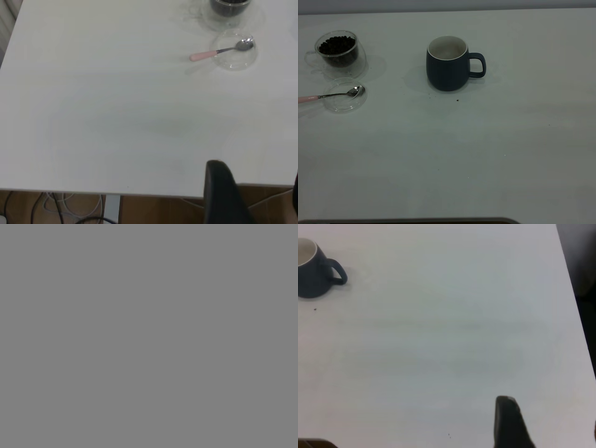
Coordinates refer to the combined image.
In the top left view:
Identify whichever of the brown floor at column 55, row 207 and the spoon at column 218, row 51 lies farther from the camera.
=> The brown floor
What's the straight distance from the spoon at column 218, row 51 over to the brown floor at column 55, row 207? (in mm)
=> Approximately 1033mm
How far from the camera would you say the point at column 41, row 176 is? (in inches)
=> Approximately 18.4in
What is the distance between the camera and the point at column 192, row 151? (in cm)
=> Approximately 47.4cm
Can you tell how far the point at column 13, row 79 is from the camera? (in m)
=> Approximately 0.547m
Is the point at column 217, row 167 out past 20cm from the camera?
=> No
